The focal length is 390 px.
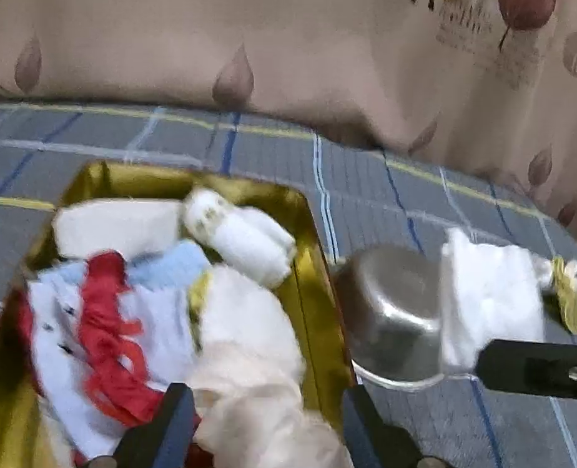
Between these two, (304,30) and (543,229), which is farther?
(543,229)

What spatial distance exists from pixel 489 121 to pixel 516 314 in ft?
1.580

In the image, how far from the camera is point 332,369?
7.67 inches

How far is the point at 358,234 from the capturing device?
14.48 inches

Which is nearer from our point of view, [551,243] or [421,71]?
[421,71]

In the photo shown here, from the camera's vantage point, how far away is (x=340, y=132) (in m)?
0.520

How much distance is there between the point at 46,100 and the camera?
0.439 m

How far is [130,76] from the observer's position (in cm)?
44.3

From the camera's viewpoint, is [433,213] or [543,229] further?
[543,229]

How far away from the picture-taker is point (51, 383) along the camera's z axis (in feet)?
0.402

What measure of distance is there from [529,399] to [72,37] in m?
0.635

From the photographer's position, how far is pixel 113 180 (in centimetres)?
27.2

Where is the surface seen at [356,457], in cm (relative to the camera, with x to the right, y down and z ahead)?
(2.0, 6.0, 9.1)

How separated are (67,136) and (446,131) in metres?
0.506

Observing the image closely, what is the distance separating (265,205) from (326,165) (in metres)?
0.179

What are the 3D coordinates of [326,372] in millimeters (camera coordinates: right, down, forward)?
(21, 76, 201)

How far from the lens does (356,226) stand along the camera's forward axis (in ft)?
1.246

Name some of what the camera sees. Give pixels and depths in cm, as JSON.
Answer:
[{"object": "white block", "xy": [111, 229], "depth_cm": 20.8}, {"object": "cream cloth", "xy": [276, 451], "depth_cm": 12.0}, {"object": "patterned curtain", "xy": [273, 15], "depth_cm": 42.8}, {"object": "rolled white sock", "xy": [239, 233], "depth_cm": 24.9}, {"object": "gold tin", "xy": [311, 258], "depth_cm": 25.6}, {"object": "small yellowish sock", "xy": [567, 296], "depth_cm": 34.5}]
